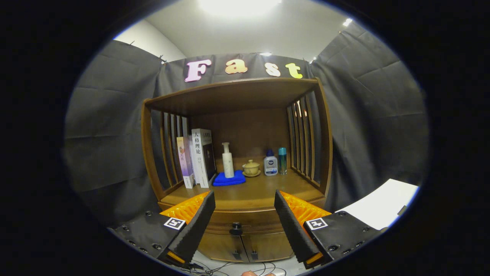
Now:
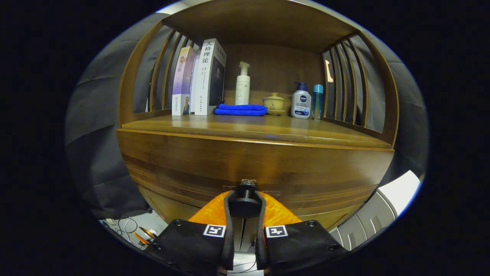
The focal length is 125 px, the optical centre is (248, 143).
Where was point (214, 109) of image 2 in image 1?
[212, 182]
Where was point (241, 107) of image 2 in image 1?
[229, 179]
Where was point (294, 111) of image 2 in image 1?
[265, 172]
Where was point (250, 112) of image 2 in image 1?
[235, 182]
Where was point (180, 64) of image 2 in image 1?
[181, 154]
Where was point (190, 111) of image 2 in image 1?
[196, 183]
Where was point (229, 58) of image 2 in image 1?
[213, 132]
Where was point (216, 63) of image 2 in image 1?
[205, 147]
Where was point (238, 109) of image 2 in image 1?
[227, 181]
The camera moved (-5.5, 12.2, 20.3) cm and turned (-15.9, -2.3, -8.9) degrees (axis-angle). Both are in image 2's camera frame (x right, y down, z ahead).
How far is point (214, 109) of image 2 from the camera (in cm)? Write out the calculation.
Match in image 1: (212, 182)
Lens distortion: too large to triangulate
Depth ≈ 31.2 cm
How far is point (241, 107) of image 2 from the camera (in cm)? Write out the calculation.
Match in image 1: (229, 179)
Lens distortion: too large to triangulate
Depth ≈ 30.6 cm
